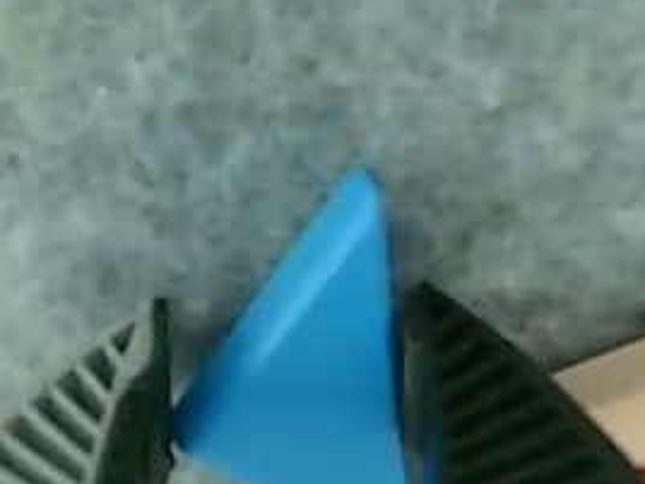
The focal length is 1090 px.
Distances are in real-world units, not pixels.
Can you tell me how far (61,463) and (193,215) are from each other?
2.8 cm

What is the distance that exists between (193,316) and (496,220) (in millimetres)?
33

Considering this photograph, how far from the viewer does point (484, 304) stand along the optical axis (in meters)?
0.118

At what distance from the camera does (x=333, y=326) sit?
10.8cm

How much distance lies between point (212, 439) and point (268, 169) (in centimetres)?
2.8

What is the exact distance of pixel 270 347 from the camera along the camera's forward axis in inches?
4.25

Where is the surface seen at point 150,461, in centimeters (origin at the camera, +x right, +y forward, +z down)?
(-1.7, 10.8, 2.1)

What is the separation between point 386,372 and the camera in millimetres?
110

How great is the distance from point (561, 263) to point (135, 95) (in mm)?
48

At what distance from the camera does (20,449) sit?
96 millimetres

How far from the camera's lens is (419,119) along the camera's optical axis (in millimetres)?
109

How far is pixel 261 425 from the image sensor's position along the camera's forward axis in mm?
111

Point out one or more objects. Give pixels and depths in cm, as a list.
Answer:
- blue triangle (311, 384): 11.0 cm

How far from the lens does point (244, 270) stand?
0.114 meters

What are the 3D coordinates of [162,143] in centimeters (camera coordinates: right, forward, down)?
(-1.6, 10.8, -1.0)
